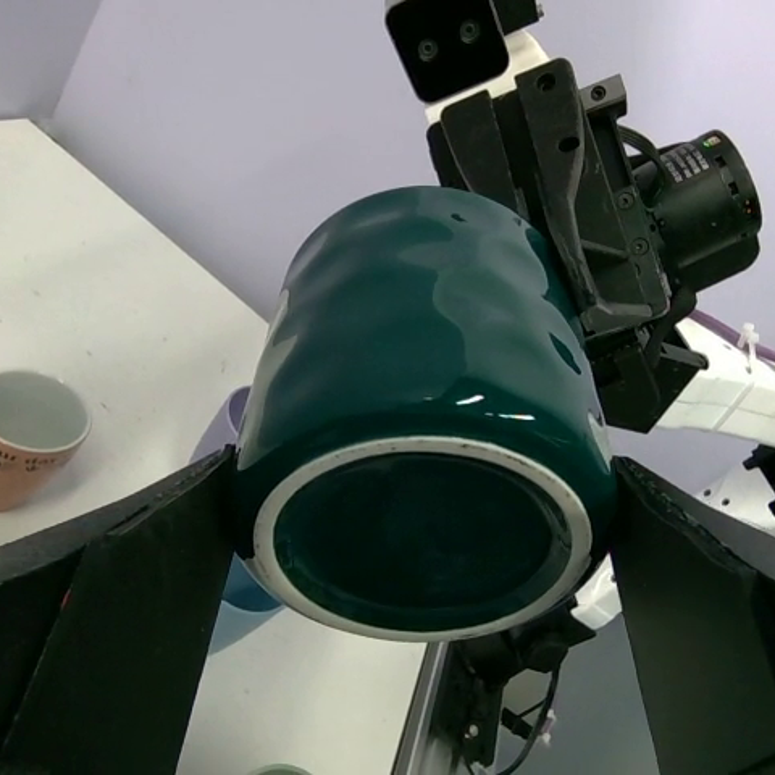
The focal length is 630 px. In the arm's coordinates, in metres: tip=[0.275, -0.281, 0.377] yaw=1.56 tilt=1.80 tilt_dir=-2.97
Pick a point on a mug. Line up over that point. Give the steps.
Mug: at (25, 423)
Spot straight below the gripper: below the image
Gap right in the image ≈ -0.127 m
Gap up in the image ≈ 0.235 m
Image right, in the arm's axes = (cos(yaw), sin(yaw)) = (cos(1.56), sin(1.56)) = (0.011, 1.000)
Image up, in the arm's axes = (-sin(yaw), cos(yaw)) = (-1.000, 0.011)
Move = gap right × image right + gap up × image up = -0.127 × (0.011, 1.000) + 0.235 × (-1.000, 0.011) = (-0.236, -0.124) m
New position = tip + move = (0.275, -0.281) + (-0.236, -0.124) = (0.039, -0.405) m
Distance to move = √((-0.236)² + (-0.124)²) = 0.267 m
Lined up before the move (within 0.02 m)? 0.267 ≥ 0.02, so no
